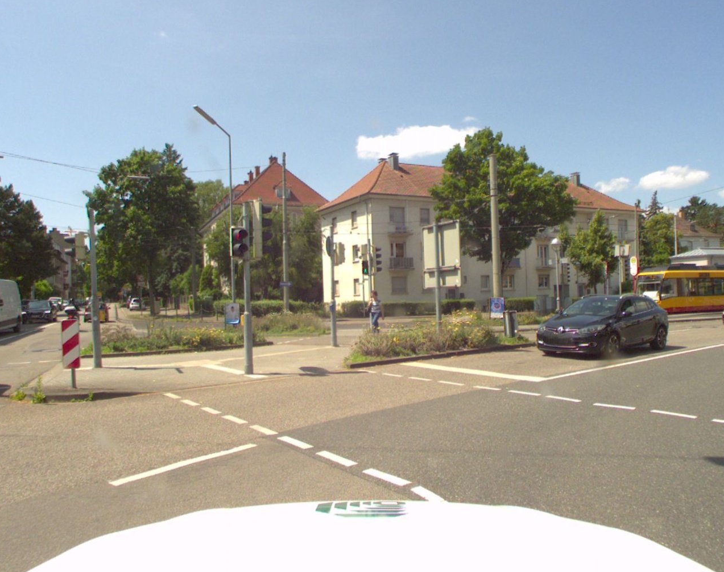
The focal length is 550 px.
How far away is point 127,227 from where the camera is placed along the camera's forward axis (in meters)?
44.3

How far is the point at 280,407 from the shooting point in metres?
7.36

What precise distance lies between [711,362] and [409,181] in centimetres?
3953

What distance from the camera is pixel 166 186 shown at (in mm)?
45714

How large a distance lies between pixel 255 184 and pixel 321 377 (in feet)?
174

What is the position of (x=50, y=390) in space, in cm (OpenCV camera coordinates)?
(-475, 158, 831)

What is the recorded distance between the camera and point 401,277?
4670 cm

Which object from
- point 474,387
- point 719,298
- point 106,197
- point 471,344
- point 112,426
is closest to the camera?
point 112,426

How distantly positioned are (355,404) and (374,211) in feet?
127

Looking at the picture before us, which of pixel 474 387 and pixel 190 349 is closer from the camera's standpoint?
pixel 474 387

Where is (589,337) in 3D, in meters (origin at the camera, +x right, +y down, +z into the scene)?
(5.17, 1.16, 12.61)

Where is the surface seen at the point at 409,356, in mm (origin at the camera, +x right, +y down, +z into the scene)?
(1085, 1599, 12665)

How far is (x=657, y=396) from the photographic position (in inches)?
311

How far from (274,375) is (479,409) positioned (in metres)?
4.50

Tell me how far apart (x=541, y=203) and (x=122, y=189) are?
98.5ft

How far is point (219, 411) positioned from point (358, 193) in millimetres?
42101

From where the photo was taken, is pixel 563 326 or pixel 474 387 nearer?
pixel 474 387

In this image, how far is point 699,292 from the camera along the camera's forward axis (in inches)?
1466

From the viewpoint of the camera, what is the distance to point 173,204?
43071 mm

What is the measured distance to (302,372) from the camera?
10.8 m

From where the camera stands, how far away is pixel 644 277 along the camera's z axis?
125 ft

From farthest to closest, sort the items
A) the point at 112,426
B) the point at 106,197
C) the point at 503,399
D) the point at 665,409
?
the point at 106,197, the point at 503,399, the point at 665,409, the point at 112,426
